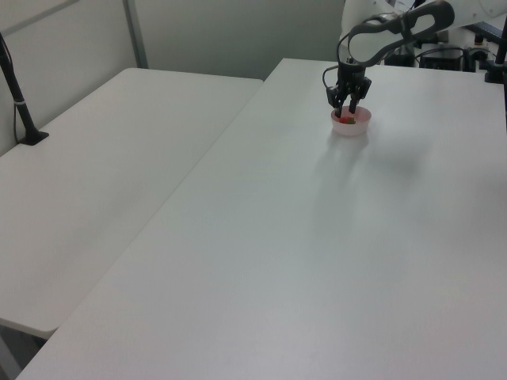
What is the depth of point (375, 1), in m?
1.161
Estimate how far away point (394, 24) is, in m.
1.055
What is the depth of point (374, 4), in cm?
116.3
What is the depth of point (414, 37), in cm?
104.4
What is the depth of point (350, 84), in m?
1.345
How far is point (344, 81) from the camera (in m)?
1.317
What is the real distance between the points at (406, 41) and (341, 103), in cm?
33.6
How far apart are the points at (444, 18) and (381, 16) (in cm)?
19.2
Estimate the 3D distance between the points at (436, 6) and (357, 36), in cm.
18.6
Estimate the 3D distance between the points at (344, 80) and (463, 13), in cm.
38.0
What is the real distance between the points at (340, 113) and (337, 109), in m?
0.017
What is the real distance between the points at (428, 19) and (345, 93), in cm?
36.7
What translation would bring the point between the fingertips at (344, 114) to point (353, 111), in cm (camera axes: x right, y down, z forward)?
2.5, -0.8, -0.5
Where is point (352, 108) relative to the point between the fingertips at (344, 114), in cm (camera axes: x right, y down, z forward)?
2.2, -1.5, -0.5
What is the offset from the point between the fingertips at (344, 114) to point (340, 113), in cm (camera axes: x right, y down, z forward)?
-1.9, 0.2, -2.7
